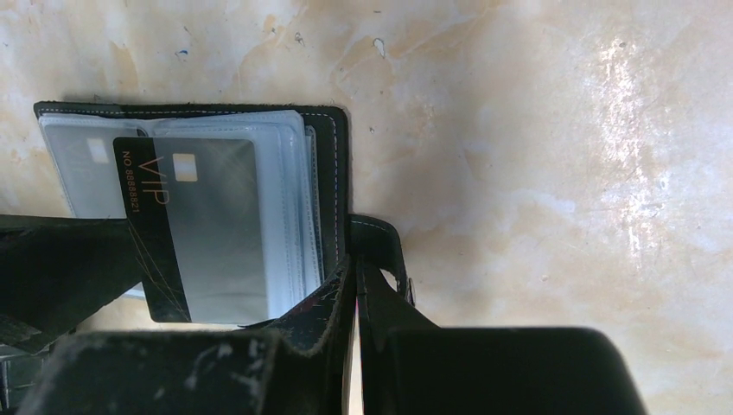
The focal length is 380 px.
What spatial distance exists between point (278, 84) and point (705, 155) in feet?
0.45

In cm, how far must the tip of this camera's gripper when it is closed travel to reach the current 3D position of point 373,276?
3.5

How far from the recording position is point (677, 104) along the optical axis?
0.10m

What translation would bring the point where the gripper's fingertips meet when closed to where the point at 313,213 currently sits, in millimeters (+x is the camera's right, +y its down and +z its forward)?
(-17, -19, -3)

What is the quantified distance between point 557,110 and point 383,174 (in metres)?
0.06

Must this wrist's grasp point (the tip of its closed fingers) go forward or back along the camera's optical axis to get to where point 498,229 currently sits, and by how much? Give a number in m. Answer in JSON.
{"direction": "back", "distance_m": 0.019}

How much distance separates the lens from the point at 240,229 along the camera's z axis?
6.04 inches

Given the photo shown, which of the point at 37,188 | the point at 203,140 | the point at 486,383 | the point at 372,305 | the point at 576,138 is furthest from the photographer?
the point at 37,188

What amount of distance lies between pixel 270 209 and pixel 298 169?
0.068ft

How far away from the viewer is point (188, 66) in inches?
5.98

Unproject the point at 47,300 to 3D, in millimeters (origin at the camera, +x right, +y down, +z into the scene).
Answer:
(-123, 35, 142)

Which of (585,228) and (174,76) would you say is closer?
(585,228)

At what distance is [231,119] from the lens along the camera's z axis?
14.1cm

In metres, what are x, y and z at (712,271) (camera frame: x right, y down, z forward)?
(0.104, 0.018, 0.111)

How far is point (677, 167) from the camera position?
0.11m

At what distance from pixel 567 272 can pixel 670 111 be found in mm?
57

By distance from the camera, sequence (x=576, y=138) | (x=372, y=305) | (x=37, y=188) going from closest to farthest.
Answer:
1. (x=372, y=305)
2. (x=576, y=138)
3. (x=37, y=188)

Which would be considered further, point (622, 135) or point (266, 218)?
point (266, 218)

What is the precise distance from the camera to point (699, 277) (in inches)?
4.45

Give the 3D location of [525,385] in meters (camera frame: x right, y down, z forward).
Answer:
(0.013, 0.015, 0.031)

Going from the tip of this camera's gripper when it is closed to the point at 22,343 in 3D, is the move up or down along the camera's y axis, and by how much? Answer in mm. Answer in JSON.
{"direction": "down", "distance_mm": 31}

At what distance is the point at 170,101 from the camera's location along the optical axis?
16.1 centimetres

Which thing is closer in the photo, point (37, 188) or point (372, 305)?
point (372, 305)

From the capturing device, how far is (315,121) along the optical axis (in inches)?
5.35

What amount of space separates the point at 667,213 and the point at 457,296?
7.2cm

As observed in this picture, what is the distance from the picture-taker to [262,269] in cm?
15.8

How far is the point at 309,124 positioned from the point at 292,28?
0.112 feet
